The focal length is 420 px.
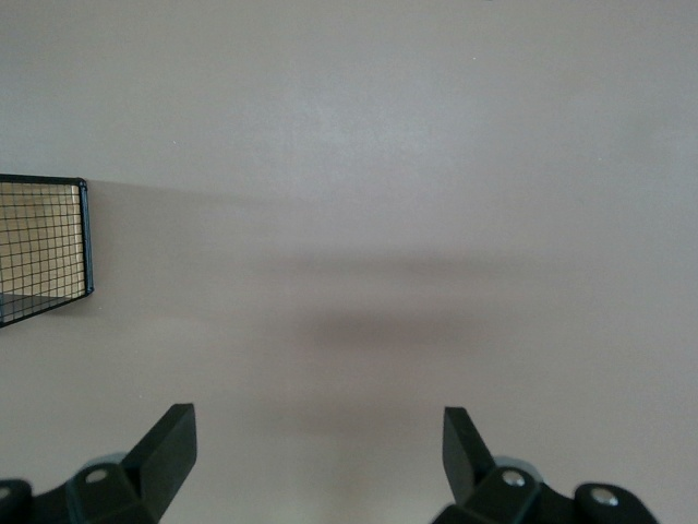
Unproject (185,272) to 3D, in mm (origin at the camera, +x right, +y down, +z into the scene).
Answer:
(-226, 12, 574)

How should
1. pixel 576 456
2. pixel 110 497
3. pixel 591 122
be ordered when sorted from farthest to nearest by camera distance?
pixel 576 456, pixel 591 122, pixel 110 497

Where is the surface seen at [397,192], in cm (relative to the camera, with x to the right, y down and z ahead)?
(5.9, -9.1, 54.4)

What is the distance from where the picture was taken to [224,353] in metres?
0.591

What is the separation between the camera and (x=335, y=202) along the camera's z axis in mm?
549

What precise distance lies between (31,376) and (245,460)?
0.336m

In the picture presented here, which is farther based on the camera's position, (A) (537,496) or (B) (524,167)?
(B) (524,167)

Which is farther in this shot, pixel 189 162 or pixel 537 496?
pixel 189 162

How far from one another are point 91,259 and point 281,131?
0.316 metres

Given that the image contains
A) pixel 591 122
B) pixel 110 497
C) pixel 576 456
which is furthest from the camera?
pixel 576 456

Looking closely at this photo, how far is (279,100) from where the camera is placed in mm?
531

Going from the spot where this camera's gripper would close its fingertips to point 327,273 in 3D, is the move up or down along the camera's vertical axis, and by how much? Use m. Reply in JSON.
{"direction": "up", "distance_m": 0.047}

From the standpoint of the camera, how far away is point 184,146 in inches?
21.49

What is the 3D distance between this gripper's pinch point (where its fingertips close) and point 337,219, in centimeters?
40.7

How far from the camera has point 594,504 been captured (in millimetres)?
94

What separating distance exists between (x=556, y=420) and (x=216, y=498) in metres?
0.511

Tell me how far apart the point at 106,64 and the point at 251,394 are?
0.476 m

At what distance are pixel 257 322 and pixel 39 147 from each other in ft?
1.211

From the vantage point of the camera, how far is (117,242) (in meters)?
0.571

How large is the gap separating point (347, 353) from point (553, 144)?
1.248ft

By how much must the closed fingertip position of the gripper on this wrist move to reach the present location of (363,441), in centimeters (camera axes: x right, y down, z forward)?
(2.8, 19.6, 44.1)

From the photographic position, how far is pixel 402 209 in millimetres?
547

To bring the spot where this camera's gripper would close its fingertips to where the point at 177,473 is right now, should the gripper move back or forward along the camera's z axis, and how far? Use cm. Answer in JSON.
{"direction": "back", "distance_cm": 2.9}

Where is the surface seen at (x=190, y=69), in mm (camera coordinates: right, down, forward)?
(-204, -245, 529)

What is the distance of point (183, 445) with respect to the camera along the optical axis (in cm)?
14.0

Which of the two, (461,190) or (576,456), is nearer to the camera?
(461,190)

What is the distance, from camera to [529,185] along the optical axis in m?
0.535
